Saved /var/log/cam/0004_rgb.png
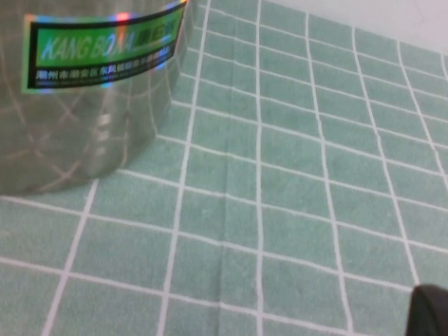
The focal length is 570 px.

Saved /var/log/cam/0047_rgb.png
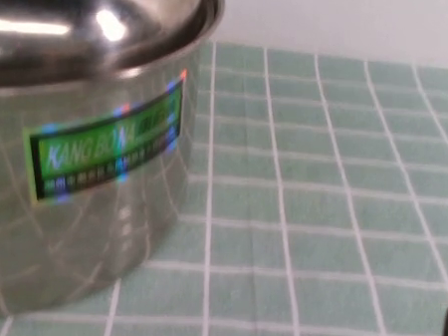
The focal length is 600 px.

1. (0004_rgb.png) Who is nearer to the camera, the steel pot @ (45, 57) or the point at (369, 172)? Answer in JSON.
{"answer": "steel pot @ (45, 57)"}
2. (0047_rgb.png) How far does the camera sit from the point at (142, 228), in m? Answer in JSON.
{"answer_m": 0.325}
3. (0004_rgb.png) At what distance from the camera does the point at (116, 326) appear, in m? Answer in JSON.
{"answer_m": 0.258}
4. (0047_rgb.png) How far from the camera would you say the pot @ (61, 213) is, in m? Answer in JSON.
{"answer_m": 0.274}
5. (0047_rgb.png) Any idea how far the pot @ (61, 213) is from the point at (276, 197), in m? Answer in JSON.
{"answer_m": 0.168}
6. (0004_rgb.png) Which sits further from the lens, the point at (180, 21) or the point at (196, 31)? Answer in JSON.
{"answer": "point at (196, 31)"}
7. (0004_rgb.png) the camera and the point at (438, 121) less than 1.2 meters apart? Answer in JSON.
{"answer": true}
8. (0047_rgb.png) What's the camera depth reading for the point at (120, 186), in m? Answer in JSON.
{"answer_m": 0.290}
